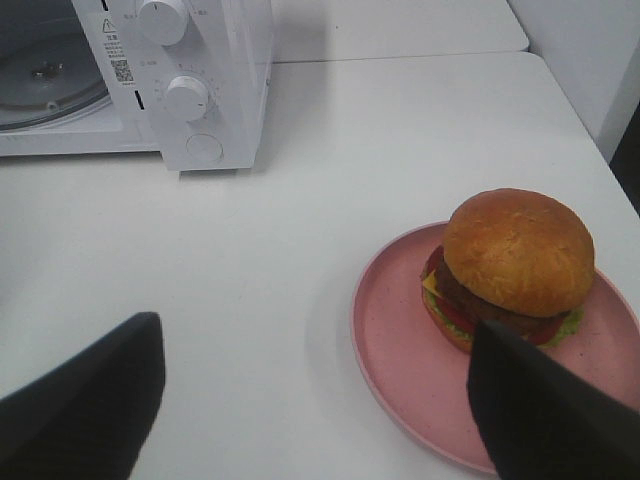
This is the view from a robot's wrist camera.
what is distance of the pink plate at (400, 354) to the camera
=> Approximately 365 millimetres.
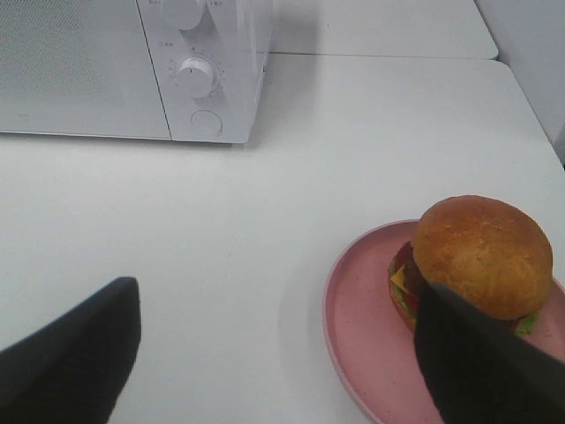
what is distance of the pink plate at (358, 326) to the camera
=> Approximately 374 millimetres.
